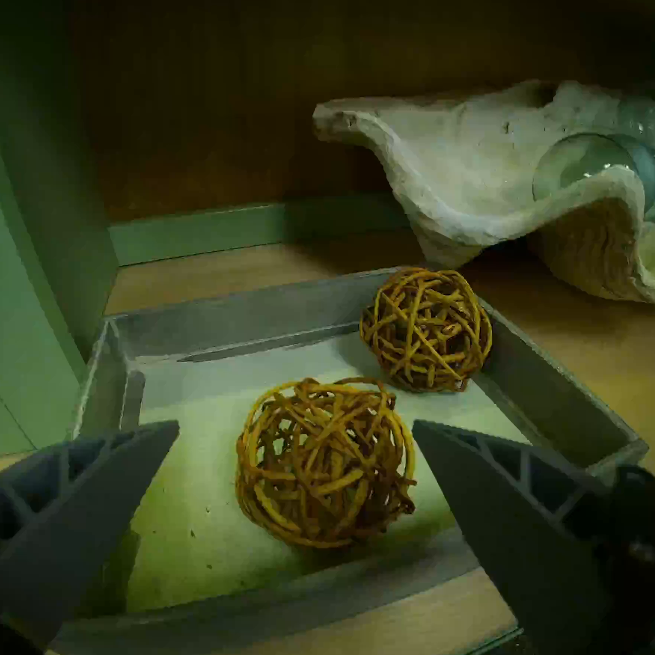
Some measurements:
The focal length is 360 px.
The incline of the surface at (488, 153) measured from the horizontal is 66°.
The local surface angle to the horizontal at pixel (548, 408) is 88°.
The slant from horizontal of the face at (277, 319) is 85°.
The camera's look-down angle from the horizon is 36°.
